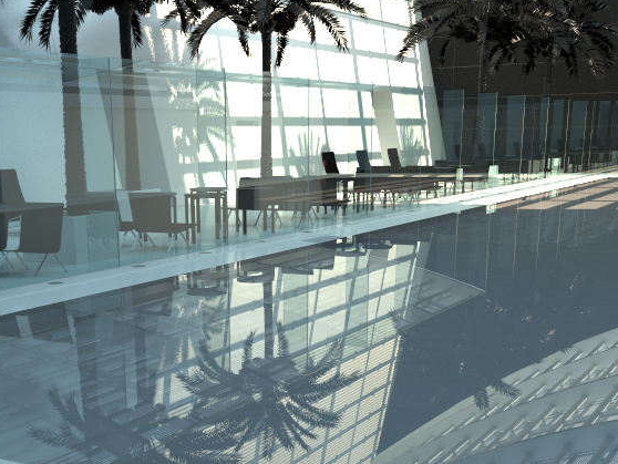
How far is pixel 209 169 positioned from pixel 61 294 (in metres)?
4.59

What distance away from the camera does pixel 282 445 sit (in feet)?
17.6

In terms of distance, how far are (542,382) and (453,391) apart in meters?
0.69

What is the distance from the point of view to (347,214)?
19593 millimetres

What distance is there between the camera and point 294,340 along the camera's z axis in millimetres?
8331

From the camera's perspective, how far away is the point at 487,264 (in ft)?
43.7

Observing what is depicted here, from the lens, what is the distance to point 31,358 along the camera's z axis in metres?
7.65

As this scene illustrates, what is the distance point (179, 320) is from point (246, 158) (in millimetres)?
6984

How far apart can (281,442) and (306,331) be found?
10.8ft

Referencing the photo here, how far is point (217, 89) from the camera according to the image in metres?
15.1

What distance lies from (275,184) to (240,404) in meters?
10.8

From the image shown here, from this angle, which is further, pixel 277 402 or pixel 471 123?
pixel 471 123

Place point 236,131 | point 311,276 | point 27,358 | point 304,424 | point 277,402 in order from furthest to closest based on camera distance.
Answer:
point 236,131 → point 311,276 → point 27,358 → point 277,402 → point 304,424

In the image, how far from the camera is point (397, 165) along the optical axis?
21.8 m

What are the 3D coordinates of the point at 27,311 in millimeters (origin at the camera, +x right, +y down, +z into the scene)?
(-2908, 793, 9838)

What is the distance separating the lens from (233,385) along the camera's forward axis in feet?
22.1

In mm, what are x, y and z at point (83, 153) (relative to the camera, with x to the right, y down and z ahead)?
(-2824, -978, 12338)

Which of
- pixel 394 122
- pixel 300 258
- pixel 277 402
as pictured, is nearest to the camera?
pixel 277 402

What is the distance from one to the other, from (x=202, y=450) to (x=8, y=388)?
82.1 inches

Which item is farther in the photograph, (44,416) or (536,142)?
(536,142)

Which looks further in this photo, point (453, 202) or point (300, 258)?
point (453, 202)

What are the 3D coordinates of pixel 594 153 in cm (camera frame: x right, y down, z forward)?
(1076, -279, 3927)

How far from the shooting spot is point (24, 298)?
34.7 feet
